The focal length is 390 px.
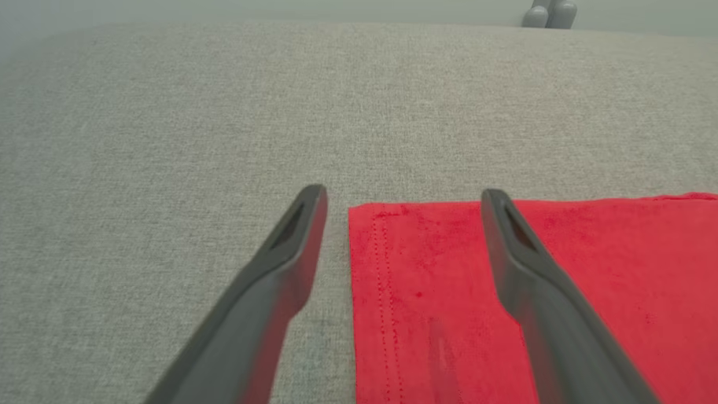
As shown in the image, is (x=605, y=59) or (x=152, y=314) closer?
(x=152, y=314)

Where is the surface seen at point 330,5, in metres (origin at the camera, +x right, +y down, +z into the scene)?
(-0.043, -0.307, 0.581)

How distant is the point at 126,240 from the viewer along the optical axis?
0.194 metres

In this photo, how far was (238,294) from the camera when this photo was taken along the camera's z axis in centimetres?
7.4

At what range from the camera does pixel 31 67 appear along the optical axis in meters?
0.297

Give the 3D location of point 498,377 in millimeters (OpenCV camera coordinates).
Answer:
(55, 69, 148)

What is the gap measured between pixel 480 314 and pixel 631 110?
18.7cm

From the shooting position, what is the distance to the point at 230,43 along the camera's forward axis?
11.73 inches

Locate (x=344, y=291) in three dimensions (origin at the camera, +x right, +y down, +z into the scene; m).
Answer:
(-0.006, 0.039, 0.172)

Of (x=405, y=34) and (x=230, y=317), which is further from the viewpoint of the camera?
(x=405, y=34)

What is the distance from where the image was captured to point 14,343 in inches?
6.64

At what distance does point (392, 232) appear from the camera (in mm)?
183

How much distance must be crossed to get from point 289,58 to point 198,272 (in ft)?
0.561

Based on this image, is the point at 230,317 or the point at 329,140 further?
the point at 329,140

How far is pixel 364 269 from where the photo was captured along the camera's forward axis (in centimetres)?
17.5

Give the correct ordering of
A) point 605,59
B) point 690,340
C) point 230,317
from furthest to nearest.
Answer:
point 605,59 → point 690,340 → point 230,317

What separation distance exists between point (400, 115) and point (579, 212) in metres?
0.117

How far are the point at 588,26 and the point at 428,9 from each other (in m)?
0.290

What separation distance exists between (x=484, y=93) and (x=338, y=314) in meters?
0.173

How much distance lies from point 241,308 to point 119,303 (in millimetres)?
135

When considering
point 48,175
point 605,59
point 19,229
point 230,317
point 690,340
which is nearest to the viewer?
point 230,317

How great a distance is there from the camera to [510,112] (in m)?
0.236

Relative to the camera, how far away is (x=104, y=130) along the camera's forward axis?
24.2 centimetres
